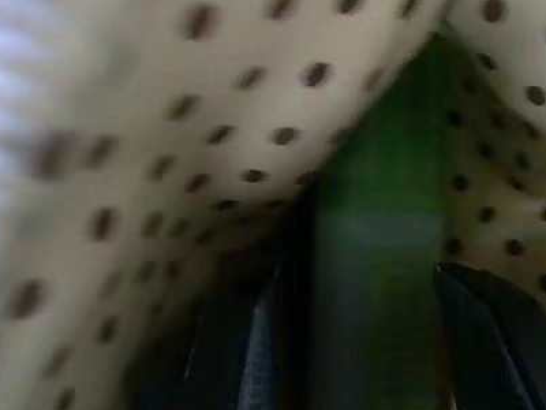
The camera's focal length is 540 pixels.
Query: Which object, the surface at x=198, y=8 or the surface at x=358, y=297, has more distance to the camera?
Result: the surface at x=358, y=297
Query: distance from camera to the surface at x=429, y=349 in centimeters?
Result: approximately 9.5 centimetres
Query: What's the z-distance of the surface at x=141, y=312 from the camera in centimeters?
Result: approximately 8.0 centimetres
